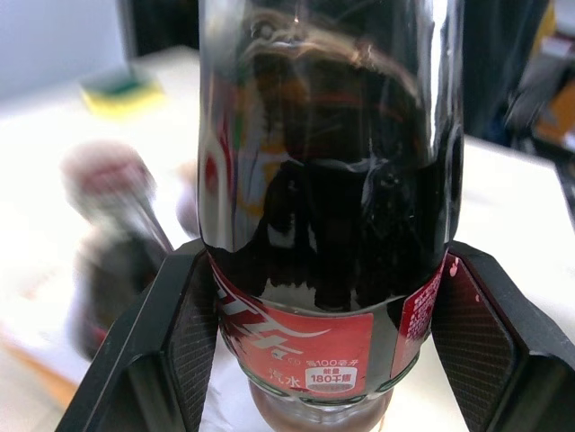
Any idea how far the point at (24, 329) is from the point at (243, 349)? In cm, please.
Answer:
Approx. 12.3 centimeters
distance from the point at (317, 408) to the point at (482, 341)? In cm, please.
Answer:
Approx. 3.9 centimeters
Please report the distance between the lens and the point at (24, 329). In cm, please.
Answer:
Approx. 14.5 centimeters
